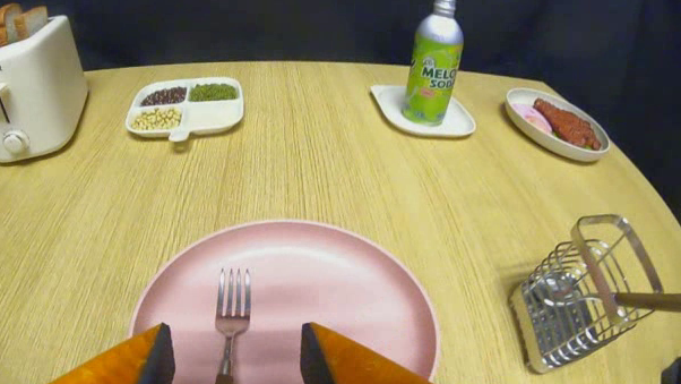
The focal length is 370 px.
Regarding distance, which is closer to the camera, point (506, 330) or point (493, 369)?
point (493, 369)

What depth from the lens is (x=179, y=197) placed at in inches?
13.11

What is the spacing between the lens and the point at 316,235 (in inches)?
11.46

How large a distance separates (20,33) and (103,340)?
16.31 inches

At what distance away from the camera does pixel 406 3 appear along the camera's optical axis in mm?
657

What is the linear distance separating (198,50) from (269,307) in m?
0.659

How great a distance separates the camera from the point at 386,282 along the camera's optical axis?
26.8 cm

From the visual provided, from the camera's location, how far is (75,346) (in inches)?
7.33

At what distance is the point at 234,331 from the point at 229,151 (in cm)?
24.7

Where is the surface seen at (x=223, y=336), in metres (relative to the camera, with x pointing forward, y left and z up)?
(0.220, 0.072, -0.111)

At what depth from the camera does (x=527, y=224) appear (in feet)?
1.179

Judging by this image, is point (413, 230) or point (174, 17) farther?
point (174, 17)

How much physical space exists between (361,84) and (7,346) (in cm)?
60.5

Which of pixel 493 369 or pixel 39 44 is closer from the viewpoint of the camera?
pixel 493 369

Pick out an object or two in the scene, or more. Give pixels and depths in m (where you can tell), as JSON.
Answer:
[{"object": "cream toaster", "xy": [23, 91], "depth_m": 0.281}, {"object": "spoon", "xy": [647, 301]}, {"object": "round wooden table", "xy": [48, 247], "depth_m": 0.251}, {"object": "wire cutlery holder", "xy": [574, 298]}, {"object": "small white tray", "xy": [396, 107], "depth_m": 0.521}, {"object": "pink plate", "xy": [342, 292], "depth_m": 0.266}]

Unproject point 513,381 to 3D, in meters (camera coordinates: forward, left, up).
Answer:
(0.217, -0.140, -0.154)

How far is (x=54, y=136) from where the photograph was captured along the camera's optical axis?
34.4 cm

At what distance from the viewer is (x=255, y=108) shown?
492 mm
